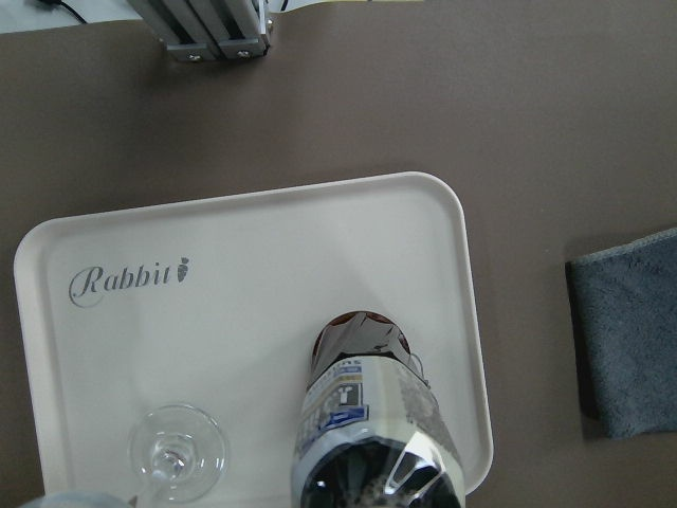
lens-to-spot at pixel (510,69) distance ... 33.2 centimetres
the spot at pixel (613,458) depth from viewpoint ... 33.3 centimetres
Euclidean the spot at pixel (510,69)–the spot at pixel (478,181) ... 7.9 centimetres
distance from the spot at pixel (256,157) to the spot at pixel (95,191) ... 11.6 centimetres
point-to-point distance the spot at pixel (613,458)–the spot at pixel (115,206) ... 38.4 centimetres
the spot at pixel (478,181) depth estimate ... 33.3 centimetres
